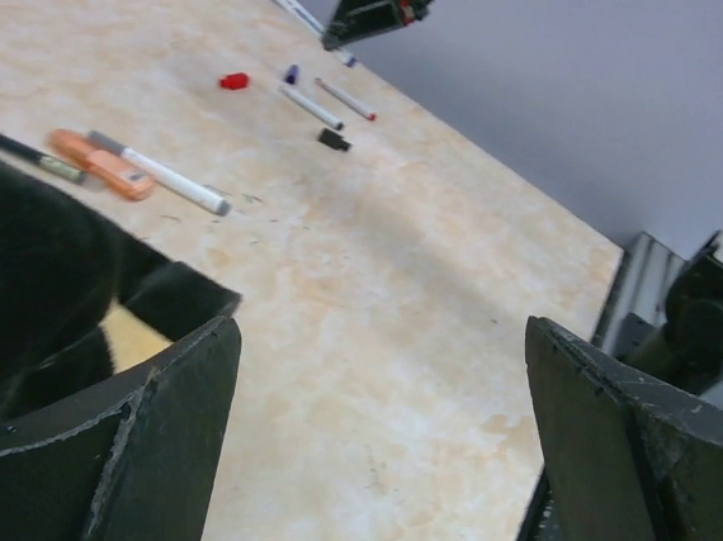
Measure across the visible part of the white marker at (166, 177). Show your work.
Actual size ≈ 12.3 cm
Edge pixels: (87, 135), (227, 210)
Size in pixels = √((227 - 87)² + (210 - 135)²) = 159 px
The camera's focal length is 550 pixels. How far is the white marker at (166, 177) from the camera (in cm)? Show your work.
Distance = focal length · actual size / size in pixels = 550 · 12.3 / 159 = 42.5 cm
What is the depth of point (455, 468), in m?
0.361
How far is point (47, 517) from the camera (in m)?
0.065
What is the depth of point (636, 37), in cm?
65.3
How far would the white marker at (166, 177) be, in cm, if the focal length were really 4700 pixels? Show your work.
Distance = focal length · actual size / size in pixels = 4700 · 12.3 / 159 = 363.6 cm
